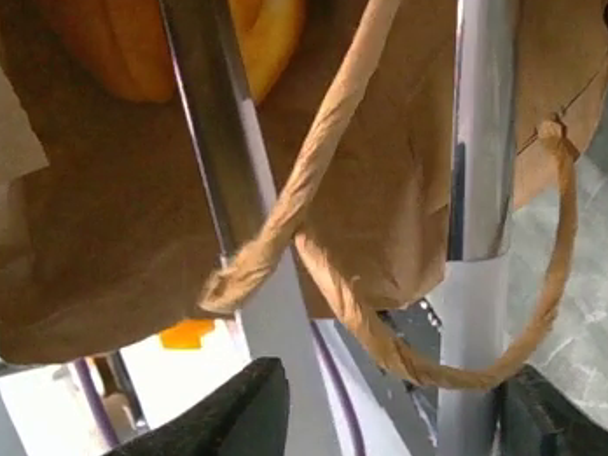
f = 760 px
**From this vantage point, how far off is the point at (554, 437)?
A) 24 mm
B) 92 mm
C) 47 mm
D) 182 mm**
B

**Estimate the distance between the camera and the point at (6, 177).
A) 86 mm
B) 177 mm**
B

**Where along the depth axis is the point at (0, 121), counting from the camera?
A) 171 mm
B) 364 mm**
A

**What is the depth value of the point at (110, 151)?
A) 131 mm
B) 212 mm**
B

